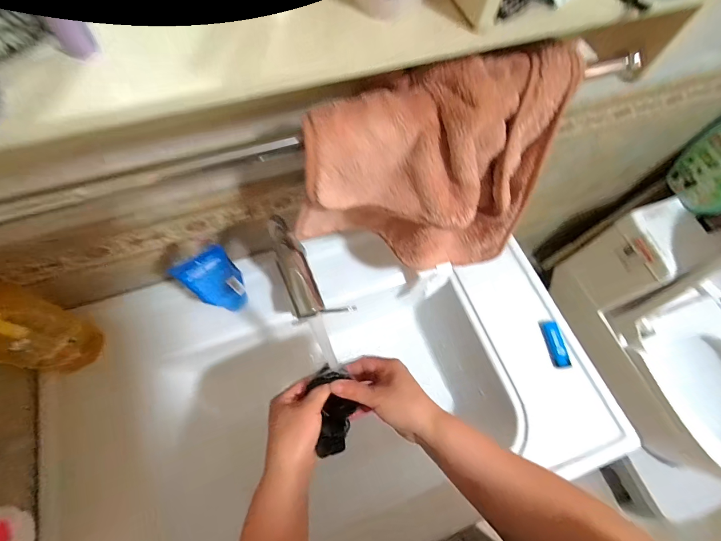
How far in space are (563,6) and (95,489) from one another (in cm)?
75.6

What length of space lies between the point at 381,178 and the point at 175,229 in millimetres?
293

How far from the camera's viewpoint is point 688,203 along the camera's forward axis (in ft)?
3.075

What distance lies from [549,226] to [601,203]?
0.146 meters

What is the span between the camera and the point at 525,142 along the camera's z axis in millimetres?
357

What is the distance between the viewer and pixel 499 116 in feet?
0.991

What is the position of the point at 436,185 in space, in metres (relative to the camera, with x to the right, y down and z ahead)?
(0.073, -0.081, 0.334)

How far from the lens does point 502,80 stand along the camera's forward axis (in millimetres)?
303

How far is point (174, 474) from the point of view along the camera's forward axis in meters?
0.543

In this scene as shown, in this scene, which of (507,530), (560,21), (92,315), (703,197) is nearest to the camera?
(560,21)

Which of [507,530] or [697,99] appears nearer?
[507,530]

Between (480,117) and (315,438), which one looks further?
(315,438)

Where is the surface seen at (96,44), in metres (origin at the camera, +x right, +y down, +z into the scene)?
(-0.162, -0.139, 0.215)

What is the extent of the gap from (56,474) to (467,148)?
0.641 meters

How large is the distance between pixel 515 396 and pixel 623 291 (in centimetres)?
67.4

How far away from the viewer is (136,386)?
54.7 cm

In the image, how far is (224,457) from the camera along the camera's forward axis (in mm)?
579

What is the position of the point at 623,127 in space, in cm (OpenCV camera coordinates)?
(52.6, -28.5, 69.8)

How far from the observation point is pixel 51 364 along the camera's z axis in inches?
17.84

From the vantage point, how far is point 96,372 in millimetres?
518

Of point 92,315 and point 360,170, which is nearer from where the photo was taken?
point 360,170

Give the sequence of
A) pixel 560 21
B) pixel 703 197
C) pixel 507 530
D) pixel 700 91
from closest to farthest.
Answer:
pixel 560 21, pixel 507 530, pixel 700 91, pixel 703 197

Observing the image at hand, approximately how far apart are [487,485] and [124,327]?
0.545 metres
